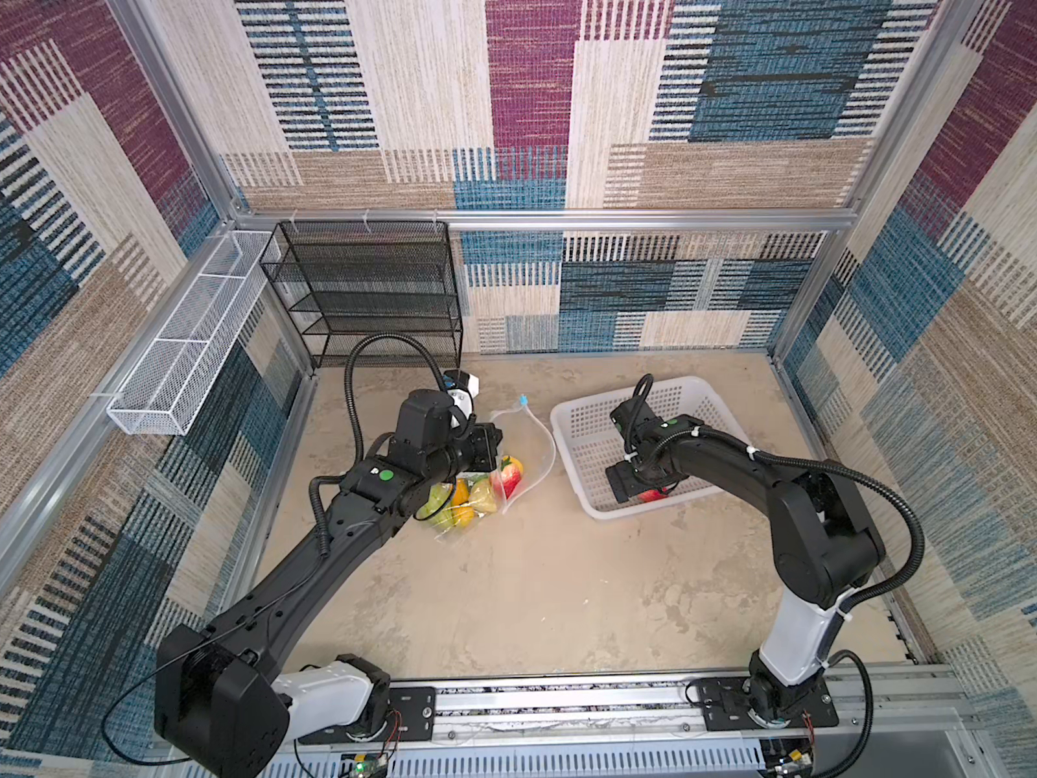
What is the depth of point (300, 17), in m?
0.711
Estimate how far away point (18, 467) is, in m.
0.551
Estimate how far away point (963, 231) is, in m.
0.733
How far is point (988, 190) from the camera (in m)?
0.691
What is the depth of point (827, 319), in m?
1.068
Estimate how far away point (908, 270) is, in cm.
84.2
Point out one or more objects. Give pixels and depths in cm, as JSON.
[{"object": "aluminium rail frame", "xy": [914, 722], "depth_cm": 73.9}, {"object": "white wire mesh tray", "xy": [165, 391], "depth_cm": 71.8}, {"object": "black wire shelf rack", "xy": [332, 279], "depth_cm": 108.4}]
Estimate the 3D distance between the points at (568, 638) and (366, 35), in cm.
99.2
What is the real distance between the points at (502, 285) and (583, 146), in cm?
34.3
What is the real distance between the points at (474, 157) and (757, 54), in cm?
47.7
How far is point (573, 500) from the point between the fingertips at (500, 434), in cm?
19.6
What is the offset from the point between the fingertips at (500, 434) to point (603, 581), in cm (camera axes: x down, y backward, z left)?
26.9, -9.1, -17.9
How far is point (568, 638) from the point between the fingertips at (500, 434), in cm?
36.4
